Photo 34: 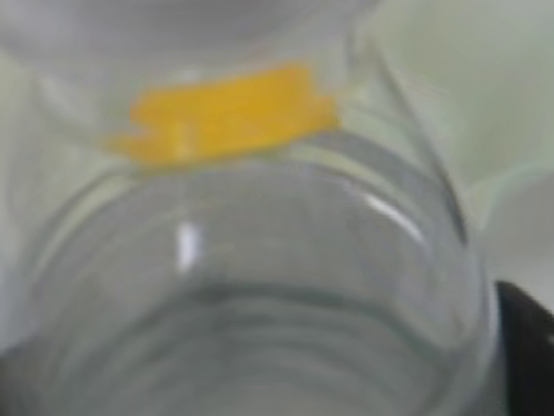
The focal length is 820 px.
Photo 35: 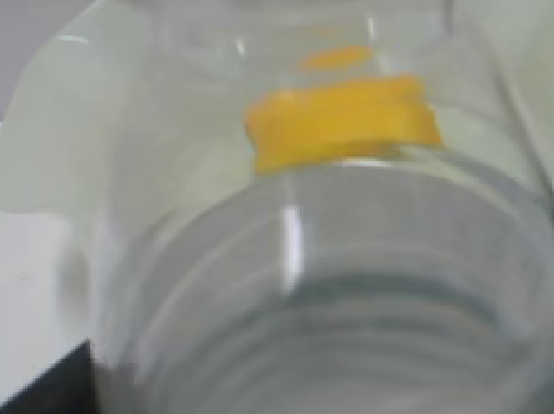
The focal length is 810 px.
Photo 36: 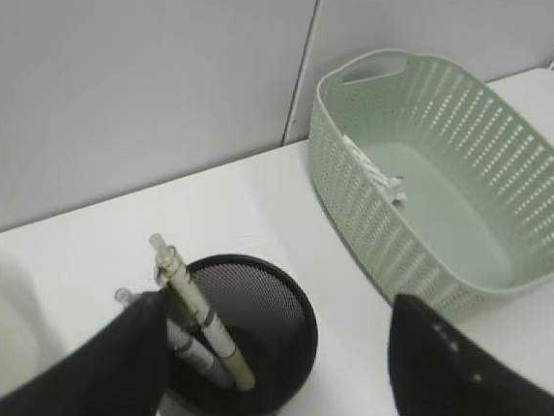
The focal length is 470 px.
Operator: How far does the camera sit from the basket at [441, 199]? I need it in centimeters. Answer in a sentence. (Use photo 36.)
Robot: The depth is 43.1 centimetres.
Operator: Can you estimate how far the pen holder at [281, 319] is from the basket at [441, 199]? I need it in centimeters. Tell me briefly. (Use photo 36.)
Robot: About 23.1 centimetres.
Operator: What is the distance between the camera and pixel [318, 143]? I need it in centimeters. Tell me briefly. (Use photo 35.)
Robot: Roughly 28.6 centimetres.
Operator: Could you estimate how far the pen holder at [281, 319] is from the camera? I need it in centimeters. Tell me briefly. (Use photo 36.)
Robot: 26.5 centimetres from the camera.
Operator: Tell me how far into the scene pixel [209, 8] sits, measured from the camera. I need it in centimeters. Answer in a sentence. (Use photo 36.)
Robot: It's roughly 30.0 centimetres from the lens.
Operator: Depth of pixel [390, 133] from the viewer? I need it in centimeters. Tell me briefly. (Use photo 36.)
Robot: Estimated at 46.0 centimetres.
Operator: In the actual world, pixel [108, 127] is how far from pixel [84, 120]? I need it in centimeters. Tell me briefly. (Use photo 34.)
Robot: approx 1.1 centimetres
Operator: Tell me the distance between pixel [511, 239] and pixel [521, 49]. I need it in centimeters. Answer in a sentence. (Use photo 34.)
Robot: That's roughly 5.6 centimetres.
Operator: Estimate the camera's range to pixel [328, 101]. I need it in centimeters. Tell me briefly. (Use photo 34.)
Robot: Close to 29.6 centimetres.
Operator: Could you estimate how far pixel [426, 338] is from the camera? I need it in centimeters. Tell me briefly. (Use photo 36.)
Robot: Close to 9.6 centimetres.
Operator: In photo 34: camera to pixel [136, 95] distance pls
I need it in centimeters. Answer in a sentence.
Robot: I'd estimate 30.5 centimetres.
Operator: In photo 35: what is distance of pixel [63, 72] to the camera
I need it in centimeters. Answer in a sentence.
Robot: The camera is 26.8 centimetres from pixel [63, 72].
